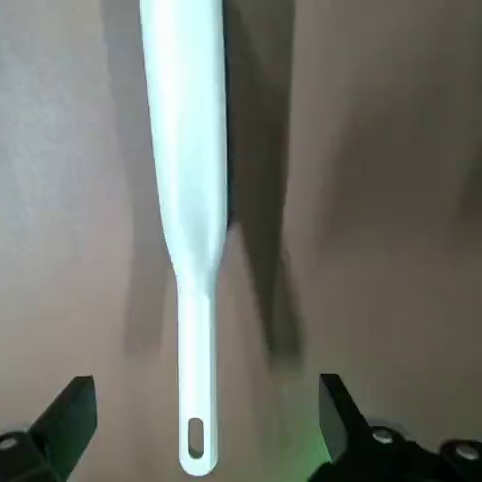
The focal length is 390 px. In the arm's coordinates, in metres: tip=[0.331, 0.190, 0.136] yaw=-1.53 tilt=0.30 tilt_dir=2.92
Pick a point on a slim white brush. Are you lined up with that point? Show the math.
Slim white brush: at (183, 42)
Where the gripper would land: (235, 244)
Offset right in the image ≈ -0.019 m
Offset up in the image ≈ 0.127 m
Image right, in the arm's axes = (cos(yaw), sin(yaw)) = (cos(-1.53), sin(-1.53)) = (0.041, -0.999)
Image up, in the arm's axes = (-sin(yaw), cos(yaw)) = (0.999, 0.041)
Move = offset right × image right + offset up × image up = -0.019 × (0.041, -0.999) + 0.127 × (0.999, 0.041) = (0.126, 0.024) m
Goal = tip + move = (0.331, 0.190) + (0.126, 0.024) = (0.457, 0.214) m
Distance to move = √(0.126² + 0.024²) = 0.128 m
Lined up (within 0.02 m)? 0.128 ≥ 0.02, so no
